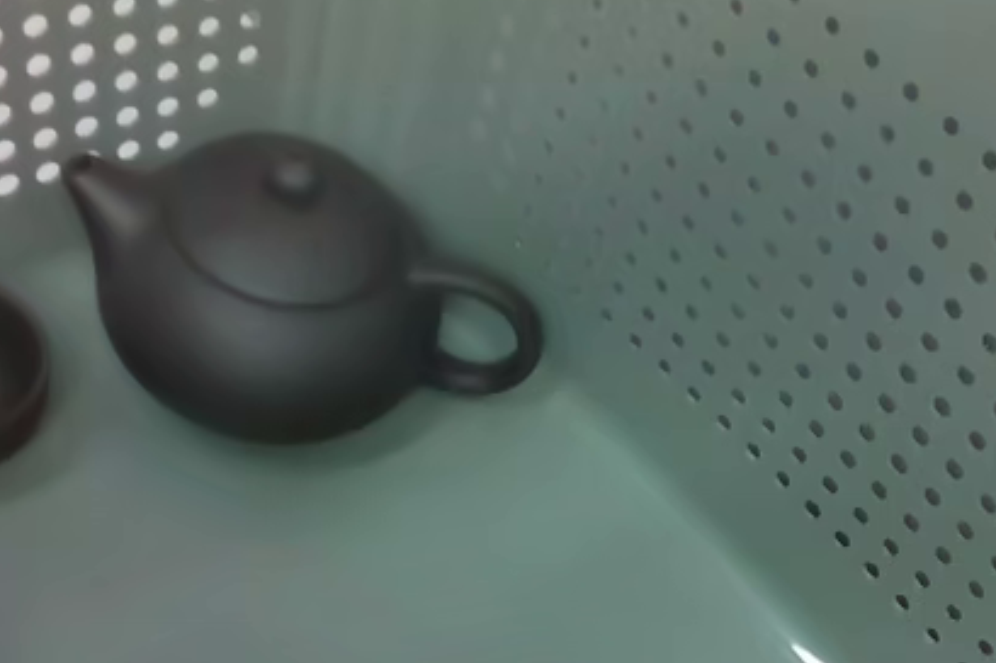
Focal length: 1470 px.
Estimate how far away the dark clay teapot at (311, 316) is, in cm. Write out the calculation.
True span: about 6.8 cm
Opposite edges: (288, 136), (327, 435)
Apparent span = sqrt((327 - 288)^2 + (435 - 136)^2) = 302 px
Depth = focal length * true span / apparent span = 1470 * 6.8 / 302 = 33.1 cm
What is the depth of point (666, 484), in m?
0.370
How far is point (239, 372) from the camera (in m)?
0.322
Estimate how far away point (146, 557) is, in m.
0.328
